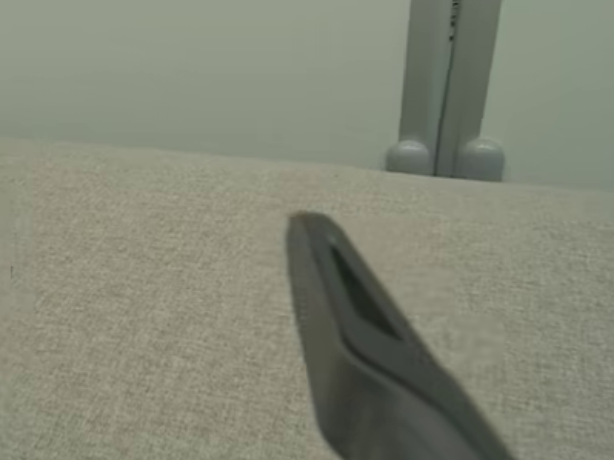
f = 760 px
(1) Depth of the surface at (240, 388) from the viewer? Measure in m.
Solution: 0.267 meters
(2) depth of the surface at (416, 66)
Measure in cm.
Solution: 65.9 centimeters
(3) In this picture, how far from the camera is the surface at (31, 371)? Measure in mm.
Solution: 263 millimeters
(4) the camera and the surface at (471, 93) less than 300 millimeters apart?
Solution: no
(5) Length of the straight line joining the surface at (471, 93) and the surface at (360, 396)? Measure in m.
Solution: 0.611 meters
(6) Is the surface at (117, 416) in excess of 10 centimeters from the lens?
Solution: yes
